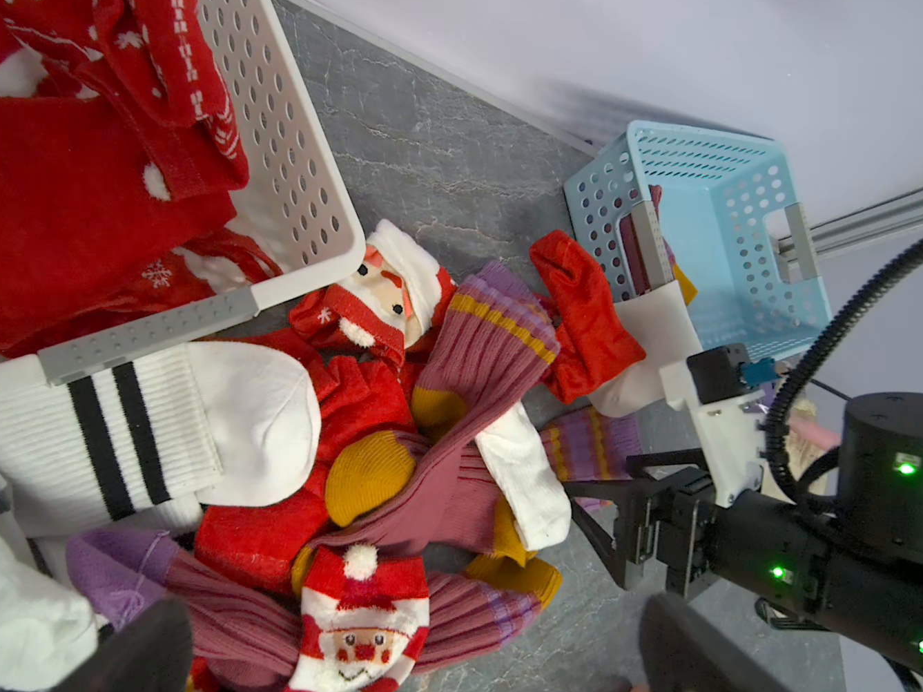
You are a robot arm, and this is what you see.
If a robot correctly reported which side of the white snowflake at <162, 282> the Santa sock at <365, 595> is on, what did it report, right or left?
Right

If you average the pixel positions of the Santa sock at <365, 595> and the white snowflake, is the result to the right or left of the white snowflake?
Right

